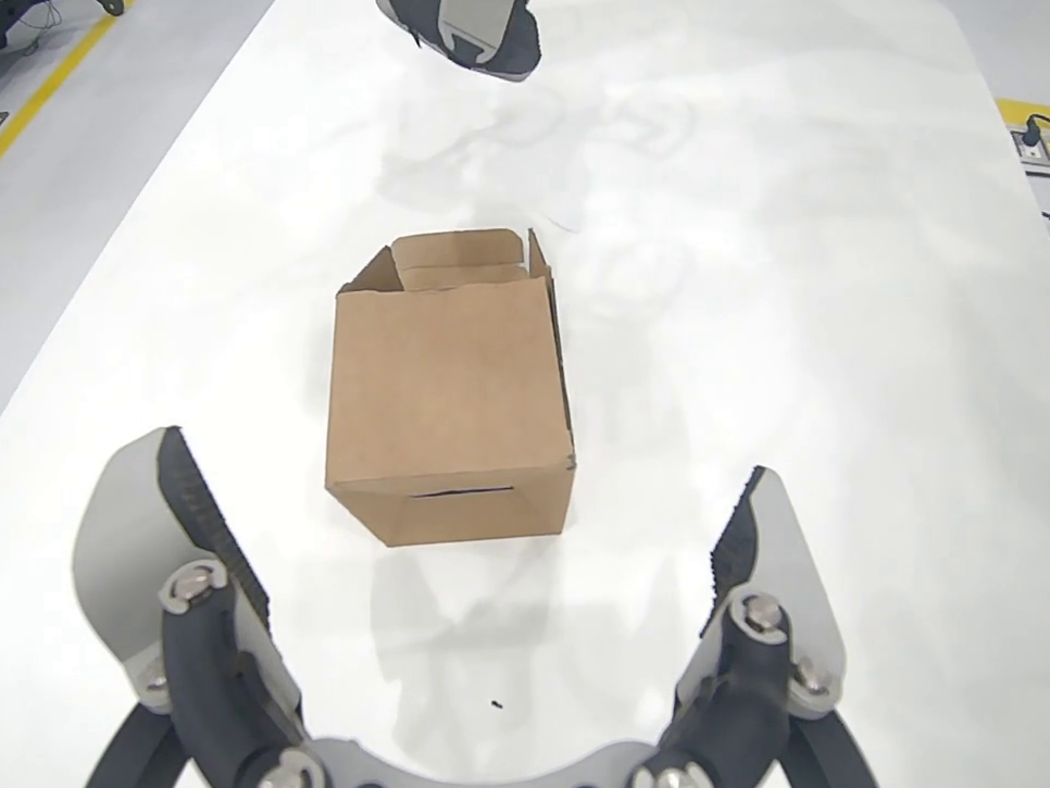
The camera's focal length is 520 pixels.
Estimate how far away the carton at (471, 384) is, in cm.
17.9
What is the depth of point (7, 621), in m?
0.232
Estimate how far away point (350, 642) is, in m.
0.221
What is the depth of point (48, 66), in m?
1.703
